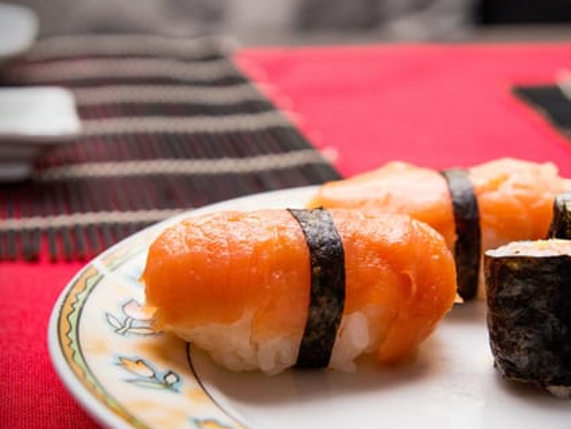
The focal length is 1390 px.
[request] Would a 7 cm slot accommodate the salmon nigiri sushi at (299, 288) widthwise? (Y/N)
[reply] Y
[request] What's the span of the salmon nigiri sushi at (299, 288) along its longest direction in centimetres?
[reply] 6.2 cm
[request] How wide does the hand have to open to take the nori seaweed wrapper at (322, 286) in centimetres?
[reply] 0.7 cm
